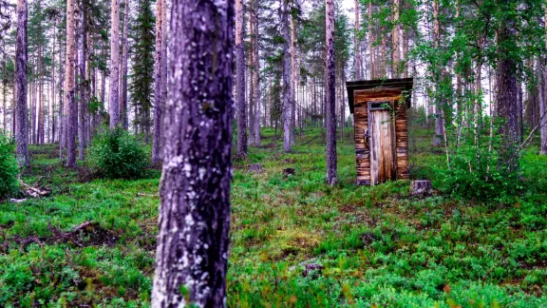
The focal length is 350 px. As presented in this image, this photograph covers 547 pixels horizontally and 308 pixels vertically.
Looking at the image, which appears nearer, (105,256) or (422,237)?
(105,256)

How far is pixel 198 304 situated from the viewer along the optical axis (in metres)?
2.64

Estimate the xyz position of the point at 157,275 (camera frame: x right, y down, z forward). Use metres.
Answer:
(-0.93, 0.97, 2.77)

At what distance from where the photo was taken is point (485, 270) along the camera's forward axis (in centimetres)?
643

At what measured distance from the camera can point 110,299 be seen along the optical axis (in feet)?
16.3

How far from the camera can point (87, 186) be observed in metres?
13.5

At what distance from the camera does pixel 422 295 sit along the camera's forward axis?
5.02 metres

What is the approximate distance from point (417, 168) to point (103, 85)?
3662cm

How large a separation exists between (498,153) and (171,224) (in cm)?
1081

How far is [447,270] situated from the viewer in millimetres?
6444

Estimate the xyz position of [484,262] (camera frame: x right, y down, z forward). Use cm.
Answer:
(402, 207, 676)

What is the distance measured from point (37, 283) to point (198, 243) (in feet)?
12.6

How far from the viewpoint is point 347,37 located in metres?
36.5

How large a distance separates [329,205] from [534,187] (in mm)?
6156

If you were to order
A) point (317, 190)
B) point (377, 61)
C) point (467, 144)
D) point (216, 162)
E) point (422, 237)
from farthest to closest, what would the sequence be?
point (377, 61), point (317, 190), point (467, 144), point (422, 237), point (216, 162)

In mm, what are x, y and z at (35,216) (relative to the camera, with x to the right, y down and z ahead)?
(-6223, 1627, 9034)

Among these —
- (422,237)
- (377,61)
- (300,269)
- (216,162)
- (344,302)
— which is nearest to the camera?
(216,162)

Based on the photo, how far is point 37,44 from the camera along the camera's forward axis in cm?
4071

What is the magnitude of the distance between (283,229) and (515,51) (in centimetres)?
902

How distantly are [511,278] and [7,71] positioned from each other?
30.2 meters

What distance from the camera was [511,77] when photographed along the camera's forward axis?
11877 mm

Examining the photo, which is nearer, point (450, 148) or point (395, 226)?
point (395, 226)
